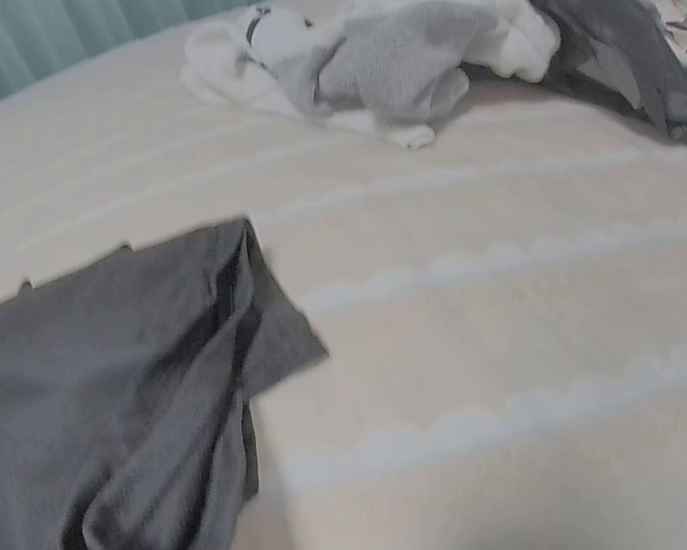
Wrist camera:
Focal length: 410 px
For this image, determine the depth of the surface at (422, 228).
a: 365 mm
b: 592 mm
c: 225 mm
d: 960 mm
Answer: c
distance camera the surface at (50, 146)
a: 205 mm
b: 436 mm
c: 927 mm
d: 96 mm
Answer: b
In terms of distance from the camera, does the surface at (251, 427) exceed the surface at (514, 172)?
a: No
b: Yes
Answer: a
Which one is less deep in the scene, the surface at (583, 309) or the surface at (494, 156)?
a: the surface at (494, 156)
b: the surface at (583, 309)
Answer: b
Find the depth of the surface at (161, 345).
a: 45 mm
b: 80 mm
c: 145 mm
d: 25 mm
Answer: c
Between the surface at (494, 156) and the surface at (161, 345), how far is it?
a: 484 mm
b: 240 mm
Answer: b
